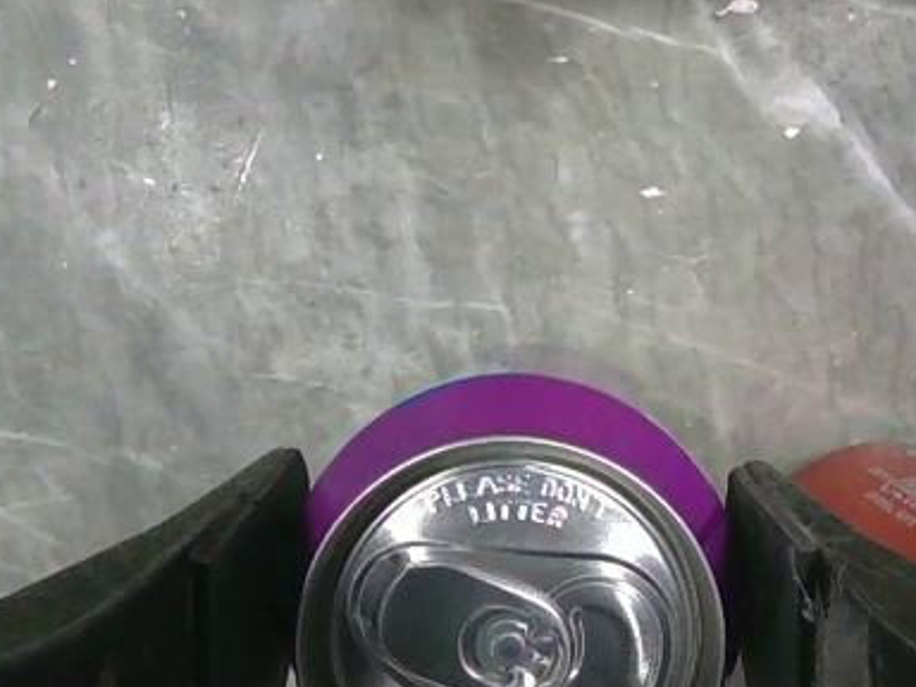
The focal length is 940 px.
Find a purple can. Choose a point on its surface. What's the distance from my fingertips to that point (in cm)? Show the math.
Where the fingertips would meet: at (542, 469), depth ≈ 14.9 cm
Purple can: at (514, 645), depth ≈ 11.2 cm
Ahead = object depth - fingertip depth = 11.2 - 14.9 = -3.7 cm
Right of the fingertips ≈ -0.3 cm
Down from the fingertips ≈ 1.7 cm
Straight-line distance = sqrt(ahead^2 + right^2 + down^2) = sqrt((-3.7)^2 + (-0.3)^2 + 1.7^2) = 4.1 cm
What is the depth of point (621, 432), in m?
0.123
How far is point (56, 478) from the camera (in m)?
0.232
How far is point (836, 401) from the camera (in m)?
0.230
